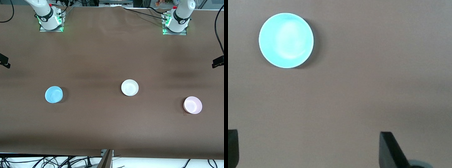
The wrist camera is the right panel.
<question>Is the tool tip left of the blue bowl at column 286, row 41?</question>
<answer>no</answer>
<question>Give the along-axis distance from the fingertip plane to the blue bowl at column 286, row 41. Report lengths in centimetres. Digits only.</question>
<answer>40.6</answer>
